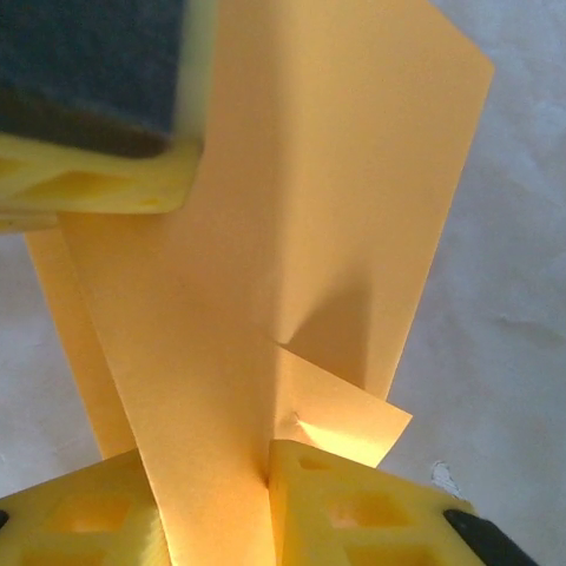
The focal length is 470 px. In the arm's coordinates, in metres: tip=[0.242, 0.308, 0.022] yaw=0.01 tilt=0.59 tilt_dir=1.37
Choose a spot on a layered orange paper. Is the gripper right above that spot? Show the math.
Layered orange paper: at (231, 323)
Going straight down, the gripper lands at: (228, 463)
Gap right in the image ≈ 0.000 m
Gap up in the image ≈ 0.028 m
Image right, in the arm's axes = (cos(yaw), sin(yaw)) = (cos(0.01), sin(0.01)) = (1.000, 0.010)
Image up, in the arm's axes = (-sin(yaw), cos(yaw)) = (-0.010, 1.000)
Move = gap right × image right + gap up × image up = 0.000 × (1.000, 0.010) + 0.028 × (-0.010, 1.000) = (0.000, 0.028) m
Goal = tip + move = (0.242, 0.308) + (0.000, 0.028) = (0.242, 0.336) m
Length of the move = √(0.000² + 0.028²) = 0.028 m
Lined up (within 0.02 m)? 0.028 ≥ 0.02, so no
